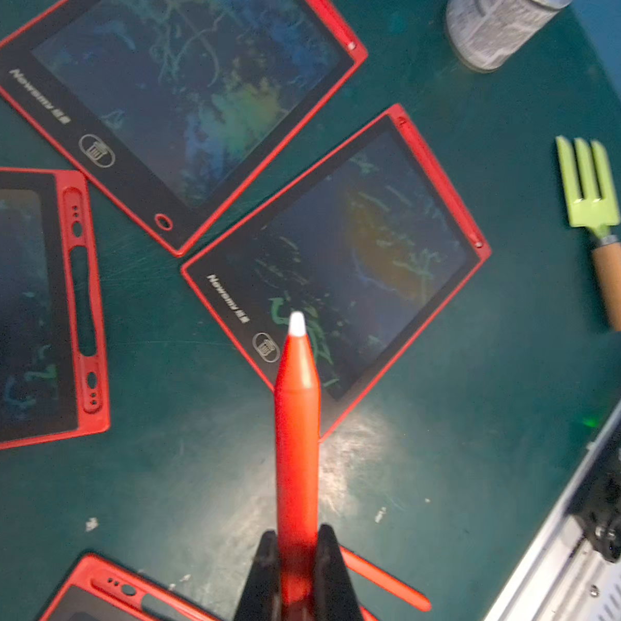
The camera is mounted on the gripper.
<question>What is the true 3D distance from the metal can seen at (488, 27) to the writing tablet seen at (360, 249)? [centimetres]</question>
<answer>19.6 centimetres.</answer>
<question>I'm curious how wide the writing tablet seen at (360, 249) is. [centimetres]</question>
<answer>14.2 centimetres.</answer>
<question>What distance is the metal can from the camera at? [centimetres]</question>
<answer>27.2 centimetres.</answer>
